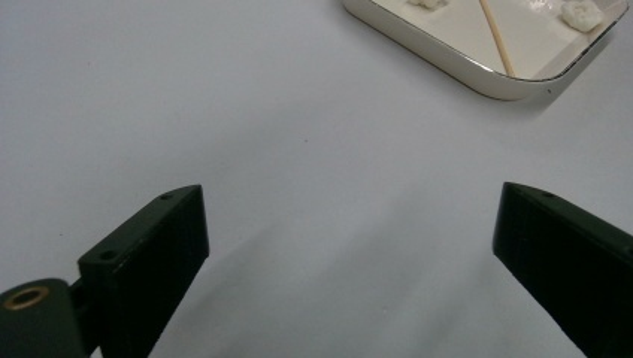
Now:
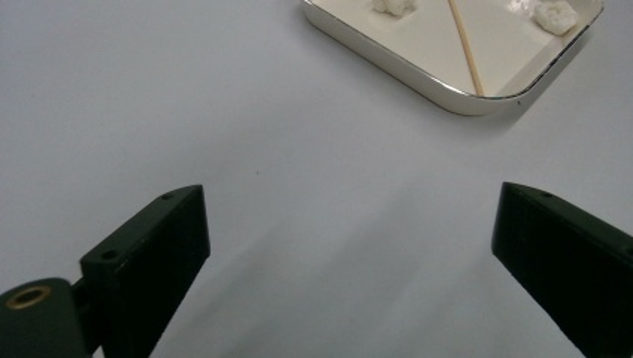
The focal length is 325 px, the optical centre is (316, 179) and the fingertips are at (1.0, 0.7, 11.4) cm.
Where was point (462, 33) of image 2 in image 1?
[493, 25]
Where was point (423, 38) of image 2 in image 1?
[455, 28]
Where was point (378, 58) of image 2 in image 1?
[416, 43]
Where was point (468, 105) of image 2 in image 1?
[501, 87]
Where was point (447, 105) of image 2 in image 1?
[481, 88]
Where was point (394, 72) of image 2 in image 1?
[431, 56]
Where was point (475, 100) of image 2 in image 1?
[509, 82]
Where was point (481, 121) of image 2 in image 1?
[513, 106]
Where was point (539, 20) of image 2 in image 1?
[566, 17]
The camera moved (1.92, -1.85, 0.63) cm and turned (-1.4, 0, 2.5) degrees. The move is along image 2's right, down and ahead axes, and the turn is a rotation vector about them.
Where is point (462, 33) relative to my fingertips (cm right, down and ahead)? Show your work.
Same point in image 1: (493, 25)
Lens distortion: small
With the camera's turn undone = (493, 25) rotated by (1.4, 0, -2.5) degrees = (488, 7)
Shift in x = 488 - 462 = 26 px
Pixels from centre = 488 - 316 = 172 px
Depth = (focal length · move right - pixels from centre · move ahead) / shift = (325 · 1.92 - 172 · 0.63) / 26 = (624 - 108.36) / 26 = 515.64 / 26 = 19.8 cm
Right of the camera = (x - centre x) · depth / focal length = (462 - 316) · 19.8 / 325 = 8.9 cm
Down from the camera = (y - centre y) · depth / focal length = (33 - 179) · 19.8 / 325 = -8.9 cm
From the fingertips = (right, down, depth) - fingertips = (8.9, -8.9, 19.8) - (1.0, 0.7, 11.4) = (7.9, -9.6, 8.4) cm
Would closing now pinch that exact spot? no
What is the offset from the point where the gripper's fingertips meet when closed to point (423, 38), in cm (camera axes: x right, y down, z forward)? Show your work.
Same point in image 1: (455, 28)
Lens distortion: small
With the camera's turn undone = (455, 28) rotated by (1.4, 0, -2.5) degrees = (450, 12)
Shift in x = 450 - 423 = 27 px
Pixels from centre = 450 - 316 = 134 px
Depth = (focal length · move right - pixels from centre · move ahead) / shift = (325 · 1.92 - 134 · 0.63) / 27 = (624 - 84.42) / 27 = 539.58 / 27 = 20.0 cm
Right of the camera = (x - centre x) · depth / focal length = (423 - 316) · 20.0 / 325 = 6.6 cm
Down from the camera = (y - centre y) · depth / focal length = (38 - 179) · 20.0 / 325 = -8.7 cm
From the fingertips = (right, down, depth) - fingertips = (6.6, -8.7, 20.0) - (1.0, 0.7, 11.4) = (5.6, -9.4, 8.6) cm
Would closing now pinch that exact spot? no
